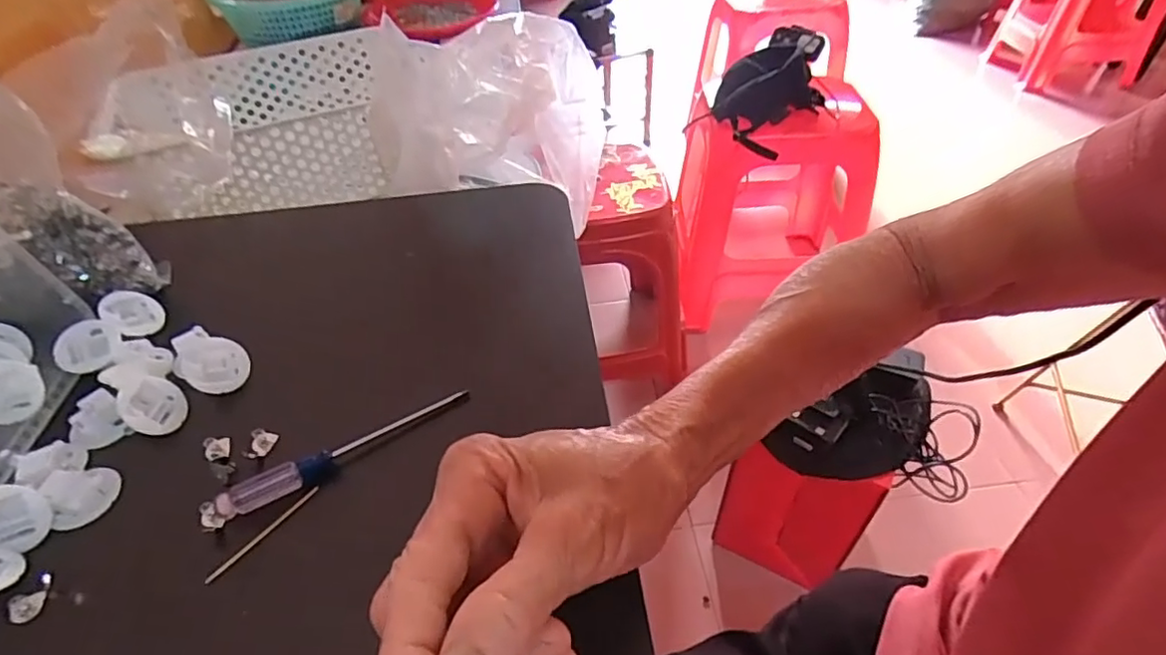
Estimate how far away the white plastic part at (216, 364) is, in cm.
34.4
